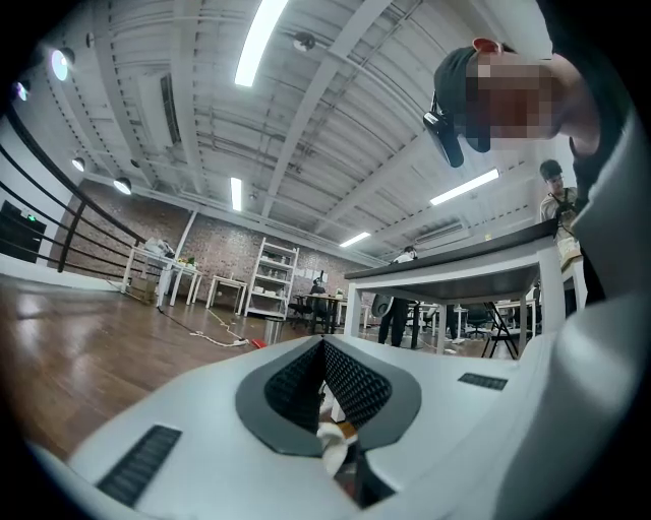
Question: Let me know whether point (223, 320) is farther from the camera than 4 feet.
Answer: yes

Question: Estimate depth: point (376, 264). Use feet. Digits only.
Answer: 21.2

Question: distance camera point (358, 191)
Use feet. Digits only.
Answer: 10.0

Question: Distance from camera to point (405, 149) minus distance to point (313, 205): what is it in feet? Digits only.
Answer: -6.8

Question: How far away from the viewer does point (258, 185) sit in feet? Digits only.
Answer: 11.3

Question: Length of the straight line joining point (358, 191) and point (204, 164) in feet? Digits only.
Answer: 11.9

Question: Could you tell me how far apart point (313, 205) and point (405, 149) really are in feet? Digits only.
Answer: 8.6

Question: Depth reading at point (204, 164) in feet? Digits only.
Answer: 9.0

